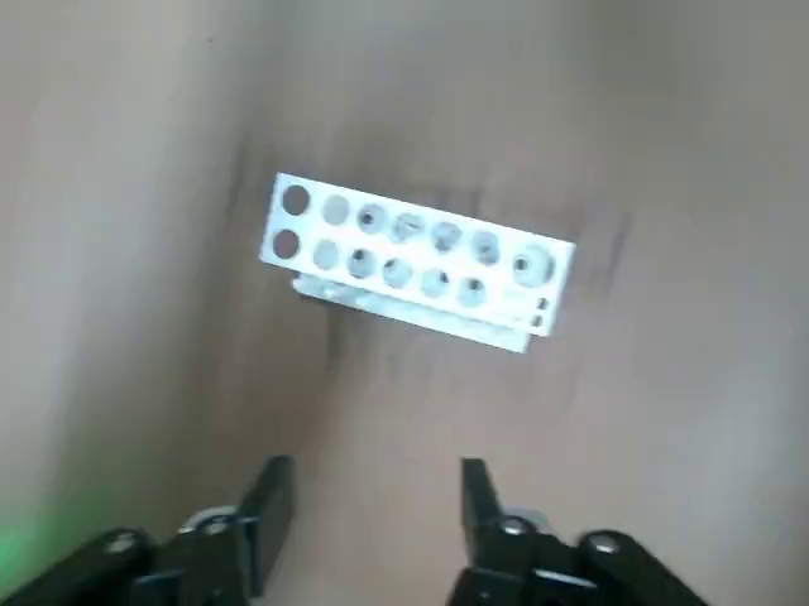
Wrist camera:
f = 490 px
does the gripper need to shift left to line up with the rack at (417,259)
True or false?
False.
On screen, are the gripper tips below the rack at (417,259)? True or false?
True.
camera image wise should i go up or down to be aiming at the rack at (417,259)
Should be up.
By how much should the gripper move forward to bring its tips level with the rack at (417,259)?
The rack at (417,259) is 214 millimeters ahead.
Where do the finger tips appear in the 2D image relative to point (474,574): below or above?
In the 2D image, the finger tips are above point (474,574).
